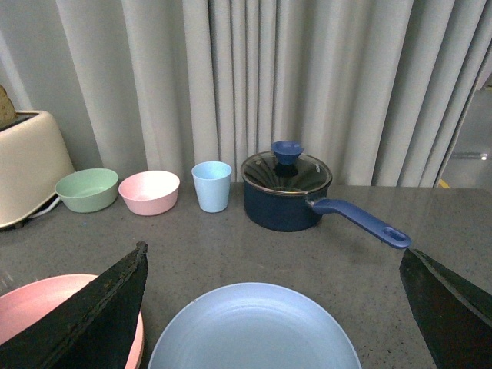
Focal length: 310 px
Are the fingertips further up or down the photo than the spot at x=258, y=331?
up
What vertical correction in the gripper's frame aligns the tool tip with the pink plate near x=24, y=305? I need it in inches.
down 9.8 in
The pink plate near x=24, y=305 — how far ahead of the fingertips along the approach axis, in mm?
approximately 179 mm
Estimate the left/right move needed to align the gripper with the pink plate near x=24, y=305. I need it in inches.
left 11.3 in
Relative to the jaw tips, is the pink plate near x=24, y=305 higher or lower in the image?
lower
